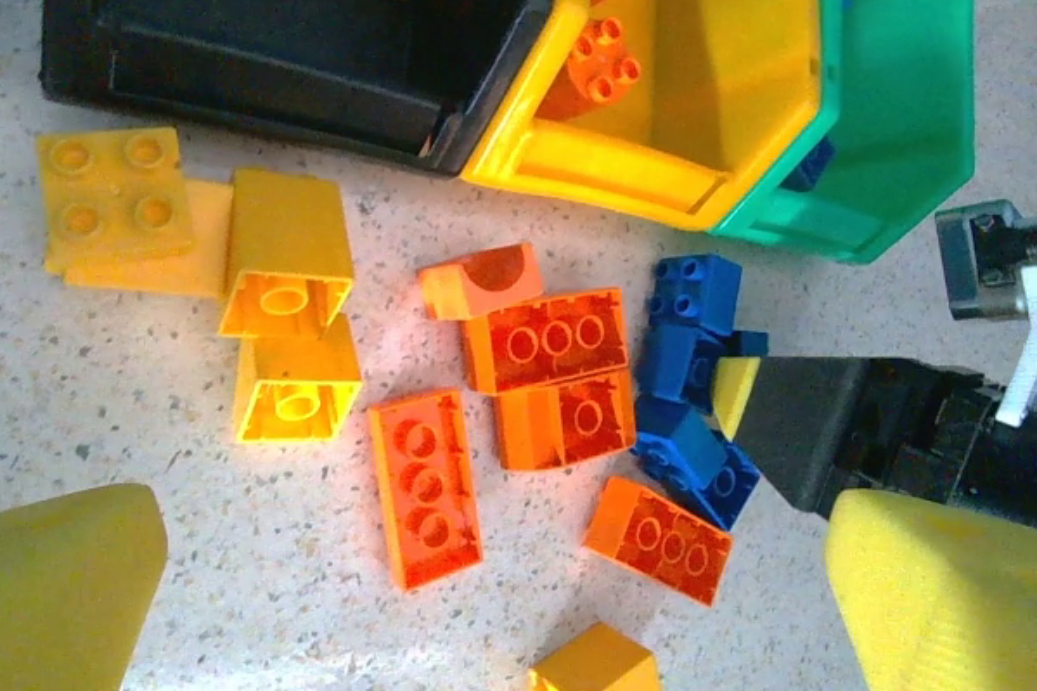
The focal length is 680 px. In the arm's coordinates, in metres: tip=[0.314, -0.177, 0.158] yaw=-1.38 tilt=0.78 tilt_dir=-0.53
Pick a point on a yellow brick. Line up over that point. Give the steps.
Yellow brick: pixel (296, 380)
Spot straight below the gripper: (254, 415)
Error right in the image ≈ 0.007 m
Error up in the image ≈ 0.012 m
Image right, in the arm's axes = (cos(yaw), sin(yaw)) = (cos(-1.38), sin(-1.38)) = (0.190, -0.982)
Image up, in the arm's axes = (-sin(yaw), cos(yaw)) = (0.982, 0.190)
Move = error right × image right + error up × image up = 0.007 × (0.190, -0.982) + 0.012 × (0.982, 0.190) = (0.013, -0.005) m
Target = tip + move = (0.314, -0.177) + (0.013, -0.005) = (0.327, -0.182) m
Distance to move = √(0.013² + (-0.005)²) = 0.014 m
Lined up before moving (within 0.02 m)? 0.014 < 0.02, so yes
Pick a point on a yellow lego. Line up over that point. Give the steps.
Yellow lego: pixel (288, 274)
Spot straight below the gripper: (254, 415)
Error right in the image ≈ -0.001 m
Error up in the image ≈ 0.041 m
Image right, in the arm's axes = (cos(yaw), sin(yaw)) = (cos(-1.38), sin(-1.38)) = (0.190, -0.982)
Image up, in the arm's axes = (-sin(yaw), cos(yaw)) = (0.982, 0.190)
Move = error right × image right + error up × image up = -0.001 × (0.190, -0.982) + 0.041 × (0.982, 0.190) = (0.040, 0.009) m
Target = tip + move = (0.314, -0.177) + (0.040, 0.009) = (0.354, -0.168) m
Distance to move = √(0.040² + 0.009²) = 0.041 m
Lined up before moving (within 0.02 m)? 0.041 ≥ 0.02, so no
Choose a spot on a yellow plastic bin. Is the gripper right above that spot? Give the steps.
Yellow plastic bin: pixel (715, 6)
Spot straight below the gripper: (254, 415)
Error right in the image ≈ 0.174 m
Error up in the image ≈ 0.163 m
Image right, in the arm's axes = (cos(yaw), sin(yaw)) = (cos(-1.38), sin(-1.38)) = (0.190, -0.982)
Image up, in the arm's axes = (-sin(yaw), cos(yaw)) = (0.982, 0.190)
Move = error right × image right + error up × image up = 0.174 × (0.190, -0.982) + 0.163 × (0.982, 0.190) = (0.193, -0.140) m
Target = tip + move = (0.314, -0.177) + (0.193, -0.140) = (0.507, -0.317) m
Distance to move = √(0.193² + (-0.140)²) = 0.238 m
Lined up (within 0.02 m)? 0.238 ≥ 0.02, so no
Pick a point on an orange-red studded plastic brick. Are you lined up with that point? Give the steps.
Orange-red studded plastic brick: pixel (426, 492)
Spot straight below the gripper: (254, 415)
Error right in the image ≈ 0.061 m
Error up in the image ≈ -0.030 m
Image right, in the arm's axes = (cos(yaw), sin(yaw)) = (cos(-1.38), sin(-1.38)) = (0.190, -0.982)
Image up, in the arm's axes = (-sin(yaw), cos(yaw)) = (0.982, 0.190)
Move = error right × image right + error up × image up = 0.061 × (0.190, -0.982) + (-0.030) × (0.982, 0.190) = (-0.018, -0.066) m
Target = tip + move = (0.314, -0.177) + (-0.018, -0.066) = (0.296, -0.243) m
Distance to move = √((-0.018)² + (-0.066)²) = 0.068 m
Lined up (within 0.02 m)? 0.068 ≥ 0.02, so no
